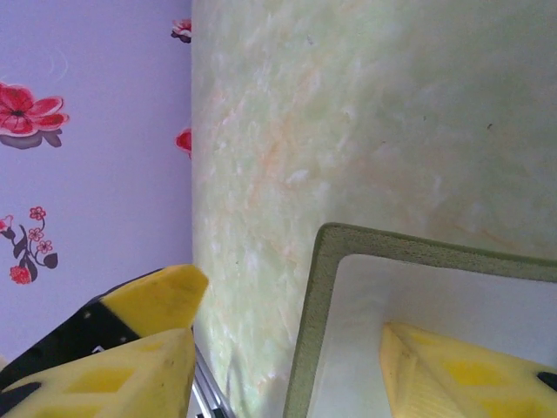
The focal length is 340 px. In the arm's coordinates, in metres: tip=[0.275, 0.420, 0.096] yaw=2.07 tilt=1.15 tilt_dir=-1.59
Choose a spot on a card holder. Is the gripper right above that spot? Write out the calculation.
Card holder: pixel (418, 279)
Spot straight below the gripper: (470, 304)
Error right in the image ≈ 0.017 m (as if seen from straight overhead; perspective puts the point's pixel left of the landing spot)
Error up in the image ≈ 0.016 m
Image right, in the arm's axes = (cos(yaw), sin(yaw)) = (cos(2.07), sin(2.07)) = (-0.479, 0.878)
Image up, in the arm's axes = (-sin(yaw), cos(yaw)) = (-0.878, -0.479)
Move = error right × image right + error up × image up = 0.017 × (-0.479, 0.878) + 0.016 × (-0.878, -0.479) = (-0.022, 0.007) m
Target = tip + move = (0.275, 0.420) + (-0.022, 0.007) = (0.253, 0.427) m
Distance to move = √((-0.022)² + 0.007²) = 0.023 m
Lined up (within 0.02 m)? 0.023 ≥ 0.02, so no
